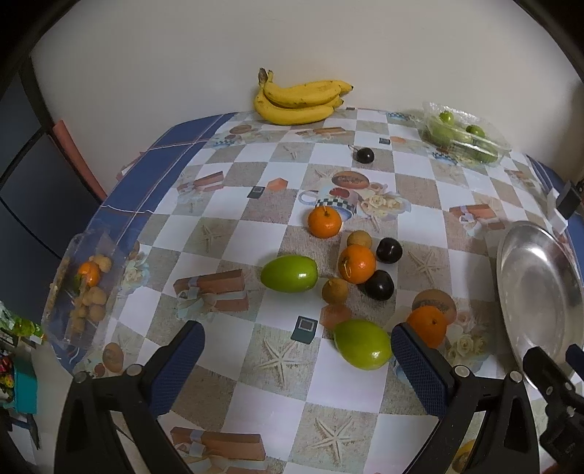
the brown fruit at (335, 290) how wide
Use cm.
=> 2.4 centimeters
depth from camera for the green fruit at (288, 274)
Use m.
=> 0.203 meters
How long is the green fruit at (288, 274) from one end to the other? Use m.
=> 0.054 meters
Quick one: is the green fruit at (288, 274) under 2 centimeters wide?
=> nope
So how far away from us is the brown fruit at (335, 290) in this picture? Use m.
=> 0.199 meters
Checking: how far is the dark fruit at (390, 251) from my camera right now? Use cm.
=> 21.2 centimeters
